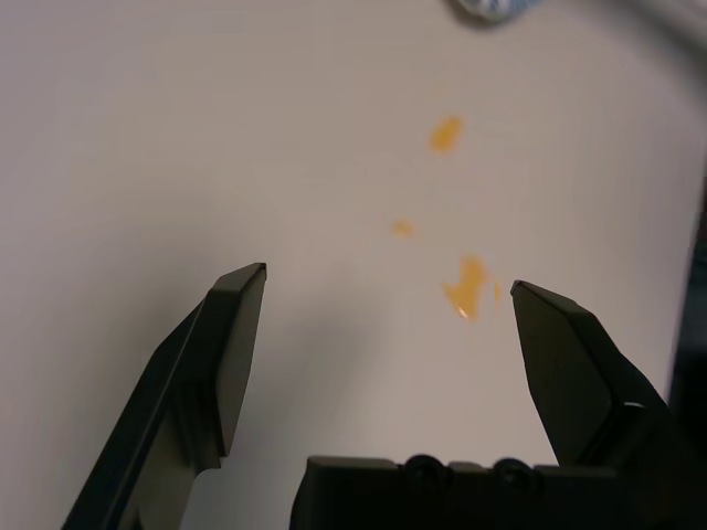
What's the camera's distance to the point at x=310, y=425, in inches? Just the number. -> 9.2
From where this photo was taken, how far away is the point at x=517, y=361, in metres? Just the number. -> 0.264
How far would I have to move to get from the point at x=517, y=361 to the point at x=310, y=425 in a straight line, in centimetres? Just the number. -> 12.9
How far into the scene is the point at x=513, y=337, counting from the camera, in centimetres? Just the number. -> 26.9
